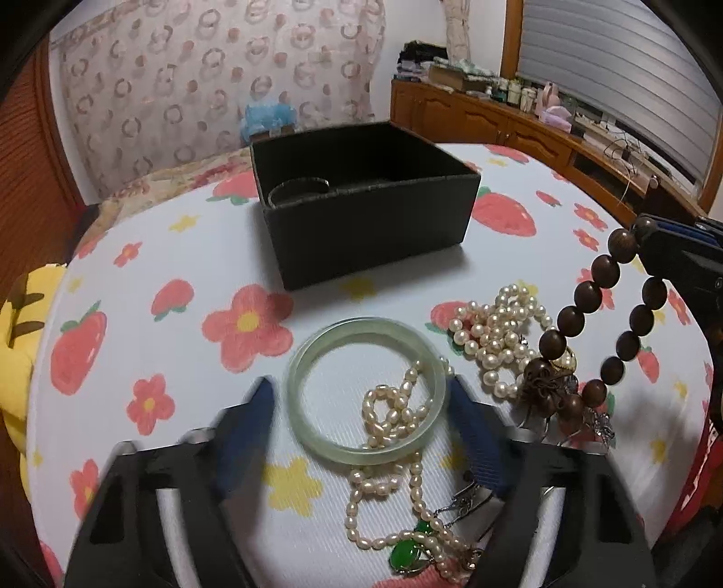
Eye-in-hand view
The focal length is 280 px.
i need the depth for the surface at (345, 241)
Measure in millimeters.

147

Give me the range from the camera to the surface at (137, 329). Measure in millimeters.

141

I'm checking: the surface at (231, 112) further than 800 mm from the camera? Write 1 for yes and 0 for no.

1

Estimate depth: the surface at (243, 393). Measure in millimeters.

121

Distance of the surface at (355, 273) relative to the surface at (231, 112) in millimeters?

2010

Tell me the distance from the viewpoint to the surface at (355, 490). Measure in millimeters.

95

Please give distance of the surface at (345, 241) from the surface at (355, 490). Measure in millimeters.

121

